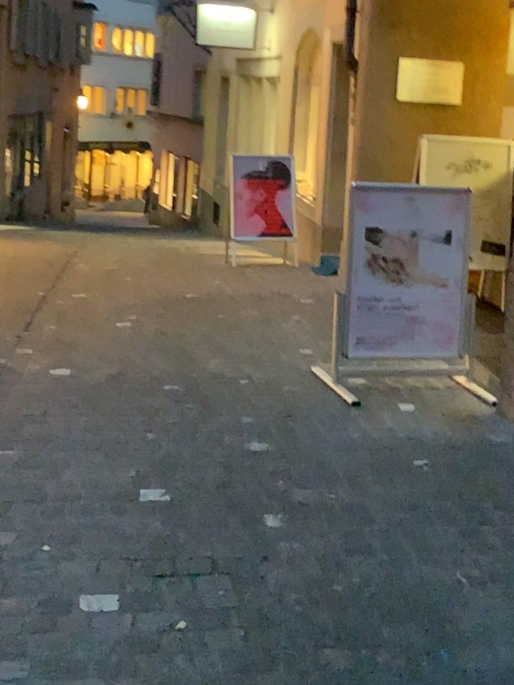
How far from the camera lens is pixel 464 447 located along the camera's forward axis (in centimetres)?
439

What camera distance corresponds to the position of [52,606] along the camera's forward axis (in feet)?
9.32

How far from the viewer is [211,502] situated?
364 centimetres

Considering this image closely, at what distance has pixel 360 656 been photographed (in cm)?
264

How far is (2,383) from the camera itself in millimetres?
4933

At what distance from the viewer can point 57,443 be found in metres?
4.16

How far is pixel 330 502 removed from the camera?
3.69m

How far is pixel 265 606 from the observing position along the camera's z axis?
2.88m

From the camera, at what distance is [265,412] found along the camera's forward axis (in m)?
4.78
